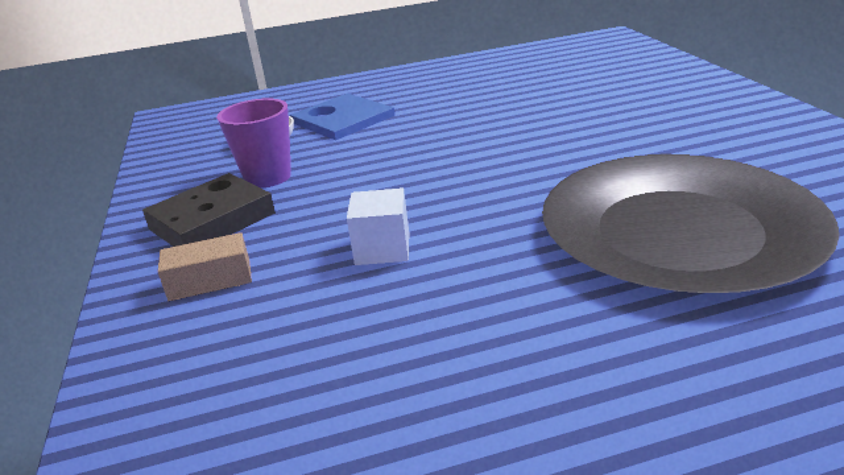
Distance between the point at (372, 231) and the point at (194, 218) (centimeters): 18.5
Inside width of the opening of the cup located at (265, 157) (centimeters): 6.5
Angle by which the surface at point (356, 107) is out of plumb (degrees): 90
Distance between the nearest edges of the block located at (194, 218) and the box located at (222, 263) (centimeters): 3.5
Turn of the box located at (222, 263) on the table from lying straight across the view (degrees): 15
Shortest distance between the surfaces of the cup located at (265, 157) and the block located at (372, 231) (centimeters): 15.0
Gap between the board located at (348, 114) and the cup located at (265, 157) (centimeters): 8.3
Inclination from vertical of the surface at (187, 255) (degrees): 90
